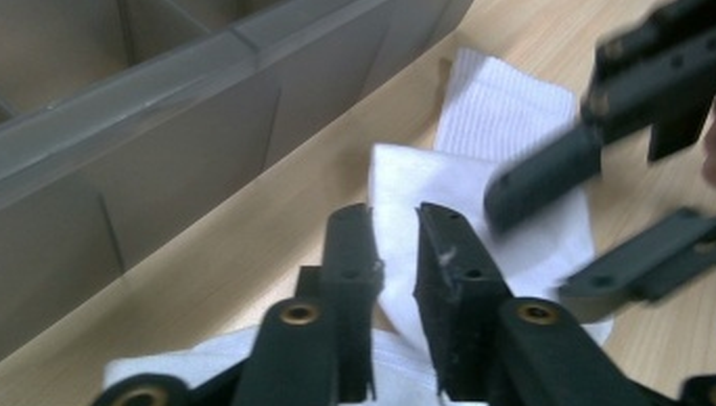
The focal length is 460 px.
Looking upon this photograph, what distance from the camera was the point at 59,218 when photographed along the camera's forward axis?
94 mm

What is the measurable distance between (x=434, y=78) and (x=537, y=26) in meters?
0.111

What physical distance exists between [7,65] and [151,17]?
0.046m

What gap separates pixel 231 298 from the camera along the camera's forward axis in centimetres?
14.6

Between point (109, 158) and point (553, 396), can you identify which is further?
point (109, 158)

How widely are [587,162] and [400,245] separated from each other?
69 millimetres

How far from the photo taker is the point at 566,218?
20.2cm

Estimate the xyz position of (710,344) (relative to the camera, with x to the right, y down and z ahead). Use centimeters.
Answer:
(14.8, 6.0, 19.1)

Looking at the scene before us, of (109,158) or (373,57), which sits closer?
(109,158)

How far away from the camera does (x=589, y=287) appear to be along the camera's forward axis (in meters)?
0.111

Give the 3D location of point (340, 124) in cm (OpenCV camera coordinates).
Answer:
(-0.8, -3.5, 20.1)

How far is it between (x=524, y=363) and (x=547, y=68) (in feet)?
0.851

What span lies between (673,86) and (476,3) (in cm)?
18.3

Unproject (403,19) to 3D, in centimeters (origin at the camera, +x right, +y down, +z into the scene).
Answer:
(1.7, -7.1, 17.8)

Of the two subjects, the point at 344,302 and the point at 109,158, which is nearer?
the point at 344,302

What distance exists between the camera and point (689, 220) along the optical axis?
0.361 ft

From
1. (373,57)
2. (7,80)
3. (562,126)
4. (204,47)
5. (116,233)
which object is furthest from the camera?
(562,126)

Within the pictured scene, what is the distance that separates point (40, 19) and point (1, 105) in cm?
4.9

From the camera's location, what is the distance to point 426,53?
24.8cm

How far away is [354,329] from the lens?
68 mm

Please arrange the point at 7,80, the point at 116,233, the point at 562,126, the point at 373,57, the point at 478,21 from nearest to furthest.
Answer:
the point at 116,233 → the point at 7,80 → the point at 373,57 → the point at 562,126 → the point at 478,21

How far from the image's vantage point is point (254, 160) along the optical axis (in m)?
0.158

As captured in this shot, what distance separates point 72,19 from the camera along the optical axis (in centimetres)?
14.7
